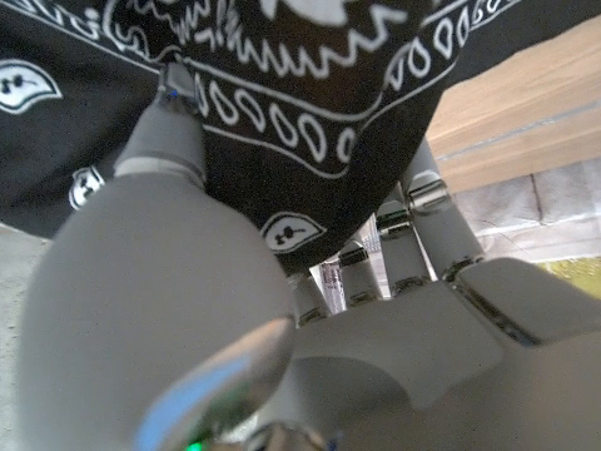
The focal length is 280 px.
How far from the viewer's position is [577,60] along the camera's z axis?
192mm

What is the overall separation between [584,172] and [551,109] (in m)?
0.300

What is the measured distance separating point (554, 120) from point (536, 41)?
16.6 cm

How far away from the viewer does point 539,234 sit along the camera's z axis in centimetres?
48.5

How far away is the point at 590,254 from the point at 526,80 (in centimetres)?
40.4

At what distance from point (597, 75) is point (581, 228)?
351 mm

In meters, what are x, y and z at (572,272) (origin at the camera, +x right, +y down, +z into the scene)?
(0.477, 0.075, 0.444)

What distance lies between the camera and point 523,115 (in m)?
0.269

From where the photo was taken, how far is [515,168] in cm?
45.5

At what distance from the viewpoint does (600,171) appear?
424 millimetres

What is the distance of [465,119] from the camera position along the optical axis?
269mm

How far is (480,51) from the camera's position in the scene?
180 mm

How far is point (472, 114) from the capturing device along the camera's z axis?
0.852 feet

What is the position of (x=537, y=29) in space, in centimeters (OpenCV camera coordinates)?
(14.8, -11.2, 16.3)

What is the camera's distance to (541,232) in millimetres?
482

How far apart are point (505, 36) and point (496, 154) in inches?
10.13

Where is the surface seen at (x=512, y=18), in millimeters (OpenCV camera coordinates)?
(124, -111, 155)
